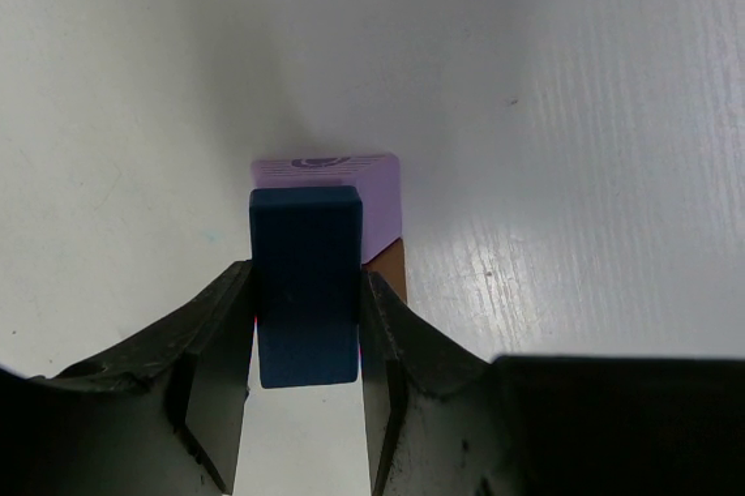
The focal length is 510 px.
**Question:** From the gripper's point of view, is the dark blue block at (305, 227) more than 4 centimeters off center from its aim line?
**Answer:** no

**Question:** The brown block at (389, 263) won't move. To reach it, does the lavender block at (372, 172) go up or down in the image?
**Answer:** down

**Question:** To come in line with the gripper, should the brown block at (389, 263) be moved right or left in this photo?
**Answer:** left

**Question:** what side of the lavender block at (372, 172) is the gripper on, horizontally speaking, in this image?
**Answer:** left

